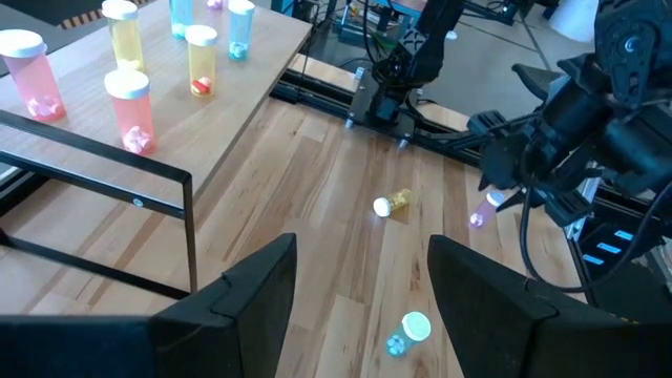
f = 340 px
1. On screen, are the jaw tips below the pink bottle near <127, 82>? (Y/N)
Y.
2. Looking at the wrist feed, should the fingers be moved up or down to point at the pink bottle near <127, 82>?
Up.
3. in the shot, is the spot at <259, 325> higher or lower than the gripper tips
Lower.
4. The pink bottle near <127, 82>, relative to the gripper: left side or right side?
Left.
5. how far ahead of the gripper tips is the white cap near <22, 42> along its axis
About 15.4 centimetres.
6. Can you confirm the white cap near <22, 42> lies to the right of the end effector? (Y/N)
N.
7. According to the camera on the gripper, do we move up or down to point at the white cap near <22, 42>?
Up.
